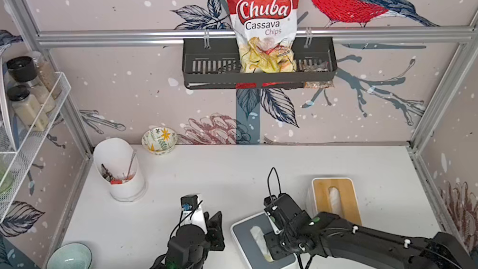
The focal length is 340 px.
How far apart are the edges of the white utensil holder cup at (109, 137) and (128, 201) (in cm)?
20.2
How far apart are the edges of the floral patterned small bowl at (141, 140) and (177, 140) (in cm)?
12.5
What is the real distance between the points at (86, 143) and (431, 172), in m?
1.213
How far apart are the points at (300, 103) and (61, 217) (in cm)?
86.9
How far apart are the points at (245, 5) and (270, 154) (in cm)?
52.5
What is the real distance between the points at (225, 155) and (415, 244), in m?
0.775
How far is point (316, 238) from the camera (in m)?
0.640
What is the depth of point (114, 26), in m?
0.925
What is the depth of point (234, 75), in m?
0.929
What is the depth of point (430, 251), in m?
0.513
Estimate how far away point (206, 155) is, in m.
1.210
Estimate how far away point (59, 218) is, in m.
1.094
